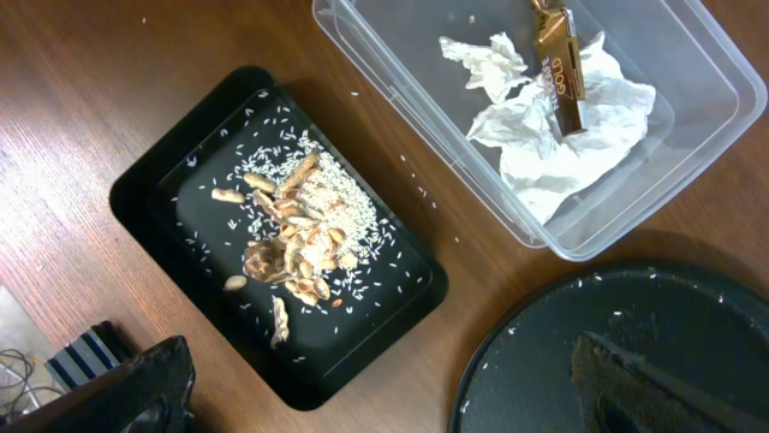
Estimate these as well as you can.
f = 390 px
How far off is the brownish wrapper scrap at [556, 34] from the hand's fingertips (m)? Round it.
0.34 m

